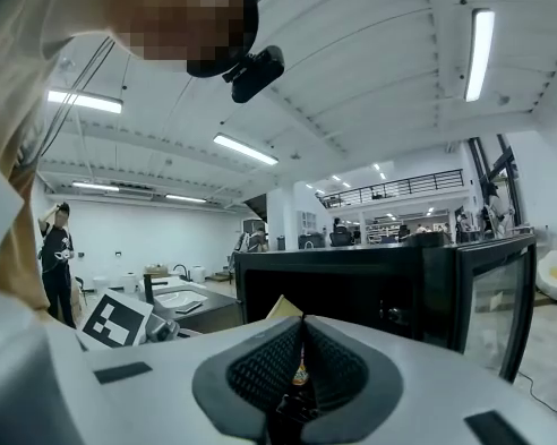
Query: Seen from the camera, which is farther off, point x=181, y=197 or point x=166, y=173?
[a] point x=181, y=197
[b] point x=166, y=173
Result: a
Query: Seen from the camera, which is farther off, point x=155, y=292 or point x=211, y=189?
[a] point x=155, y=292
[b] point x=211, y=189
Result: b
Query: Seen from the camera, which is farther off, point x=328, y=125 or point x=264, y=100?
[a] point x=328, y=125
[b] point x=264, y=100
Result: a
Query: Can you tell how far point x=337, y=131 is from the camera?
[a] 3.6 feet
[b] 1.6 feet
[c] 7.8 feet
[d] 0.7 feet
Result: c
